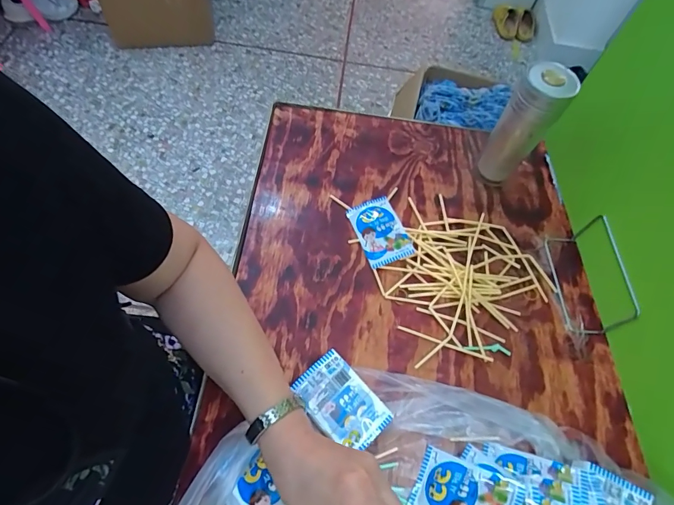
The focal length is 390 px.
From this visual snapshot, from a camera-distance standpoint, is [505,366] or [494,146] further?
[494,146]

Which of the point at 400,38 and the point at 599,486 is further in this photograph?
the point at 400,38

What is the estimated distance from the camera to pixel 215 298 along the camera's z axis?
0.359 metres

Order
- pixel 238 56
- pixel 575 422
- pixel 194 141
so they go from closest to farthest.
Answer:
pixel 575 422, pixel 194 141, pixel 238 56

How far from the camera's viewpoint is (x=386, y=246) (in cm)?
56.4

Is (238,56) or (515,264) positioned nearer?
(515,264)

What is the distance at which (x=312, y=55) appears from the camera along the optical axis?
1.729m

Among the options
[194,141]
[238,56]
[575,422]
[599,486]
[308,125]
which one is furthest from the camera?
[238,56]

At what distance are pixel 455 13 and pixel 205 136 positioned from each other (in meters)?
1.283

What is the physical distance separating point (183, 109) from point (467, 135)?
1244mm

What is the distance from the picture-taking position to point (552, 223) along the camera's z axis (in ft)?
2.019

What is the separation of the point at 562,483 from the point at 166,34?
1944 millimetres

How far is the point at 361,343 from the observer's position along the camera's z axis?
0.506 meters

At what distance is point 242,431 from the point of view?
416 millimetres

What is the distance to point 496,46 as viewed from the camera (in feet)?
5.807

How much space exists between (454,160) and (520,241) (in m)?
0.173

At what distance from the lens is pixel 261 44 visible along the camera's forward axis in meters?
1.790

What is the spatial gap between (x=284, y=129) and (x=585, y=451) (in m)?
0.631

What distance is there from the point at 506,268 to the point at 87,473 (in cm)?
53.2

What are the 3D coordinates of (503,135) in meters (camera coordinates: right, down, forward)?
(0.245, -0.172, 0.575)

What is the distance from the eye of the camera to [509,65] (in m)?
1.637

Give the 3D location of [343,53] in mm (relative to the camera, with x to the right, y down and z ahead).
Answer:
(31, -893, 1747)

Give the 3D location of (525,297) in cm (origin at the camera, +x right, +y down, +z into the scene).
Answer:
(26.8, 6.4, 55.3)
